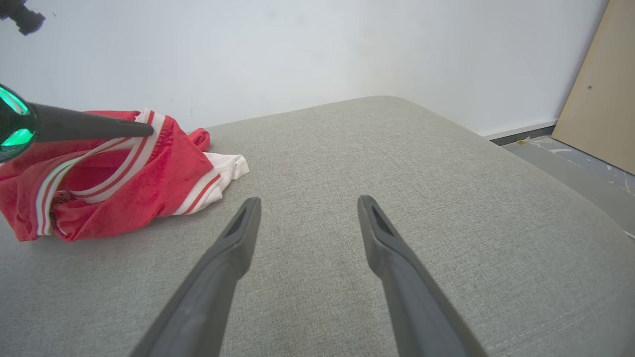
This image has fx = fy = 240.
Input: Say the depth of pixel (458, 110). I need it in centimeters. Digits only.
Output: 80.2
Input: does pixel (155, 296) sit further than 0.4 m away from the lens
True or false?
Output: False.
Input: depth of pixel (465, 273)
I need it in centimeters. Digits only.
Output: 19.7
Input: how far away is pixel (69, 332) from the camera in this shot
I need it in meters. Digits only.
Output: 0.181
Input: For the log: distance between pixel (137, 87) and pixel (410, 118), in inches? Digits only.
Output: 24.7
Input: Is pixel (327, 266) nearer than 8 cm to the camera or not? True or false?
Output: False.
